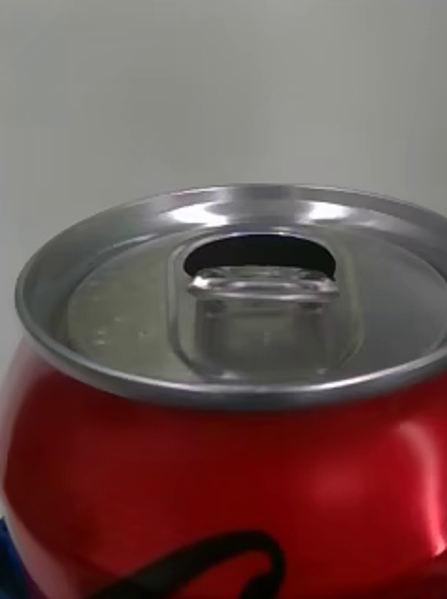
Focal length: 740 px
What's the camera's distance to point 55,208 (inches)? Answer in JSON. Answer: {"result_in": 14.2}
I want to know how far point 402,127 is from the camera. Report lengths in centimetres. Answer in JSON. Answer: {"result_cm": 39.3}
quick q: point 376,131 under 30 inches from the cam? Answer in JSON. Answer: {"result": true}
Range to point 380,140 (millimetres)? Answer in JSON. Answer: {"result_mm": 390}
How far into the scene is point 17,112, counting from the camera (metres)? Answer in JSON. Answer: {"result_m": 0.371}
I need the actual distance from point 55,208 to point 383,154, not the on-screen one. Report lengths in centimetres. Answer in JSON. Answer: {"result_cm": 17.2}
